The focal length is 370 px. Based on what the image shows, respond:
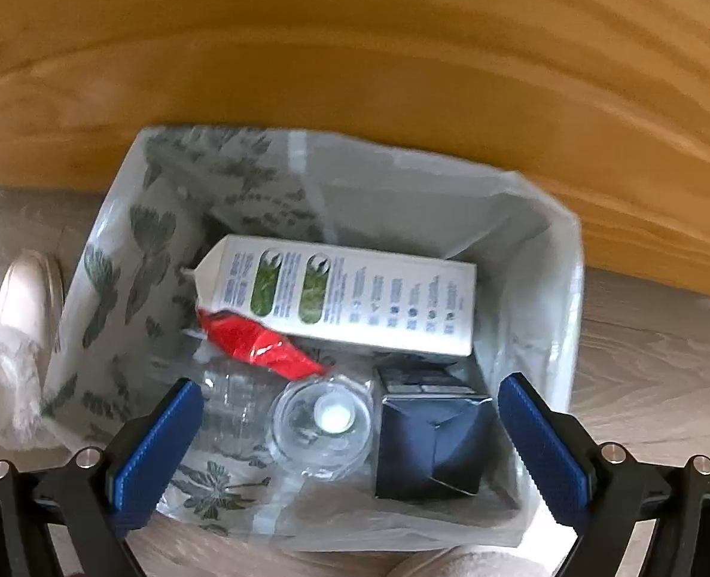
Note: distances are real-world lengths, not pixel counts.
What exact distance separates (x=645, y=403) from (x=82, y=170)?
0.675 meters

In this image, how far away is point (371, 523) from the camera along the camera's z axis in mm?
150

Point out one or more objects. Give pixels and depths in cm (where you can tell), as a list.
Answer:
- lined bin (564, 260): 16.3 cm
- carton (355, 296): 26.9 cm
- clear bottle (325, 425)

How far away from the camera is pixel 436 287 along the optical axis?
0.881 feet

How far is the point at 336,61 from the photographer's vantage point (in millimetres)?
137

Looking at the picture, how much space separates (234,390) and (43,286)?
0.971 feet

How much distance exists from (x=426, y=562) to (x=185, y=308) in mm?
313

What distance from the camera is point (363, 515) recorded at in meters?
0.157

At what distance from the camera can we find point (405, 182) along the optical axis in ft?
0.650

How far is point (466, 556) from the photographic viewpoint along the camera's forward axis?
238 mm

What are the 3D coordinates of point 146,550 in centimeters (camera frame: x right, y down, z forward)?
(-24.4, 31.3, 30.0)

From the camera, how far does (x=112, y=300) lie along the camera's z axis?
19.5cm

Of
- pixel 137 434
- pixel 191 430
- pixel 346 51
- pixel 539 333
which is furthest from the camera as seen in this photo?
pixel 539 333

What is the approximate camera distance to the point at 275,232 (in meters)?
0.297

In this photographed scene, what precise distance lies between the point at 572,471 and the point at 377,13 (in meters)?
0.155

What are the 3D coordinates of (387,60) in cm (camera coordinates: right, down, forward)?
(1.4, -9.5, 13.2)

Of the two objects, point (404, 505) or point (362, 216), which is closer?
point (404, 505)

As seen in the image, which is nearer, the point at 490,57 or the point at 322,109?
the point at 490,57
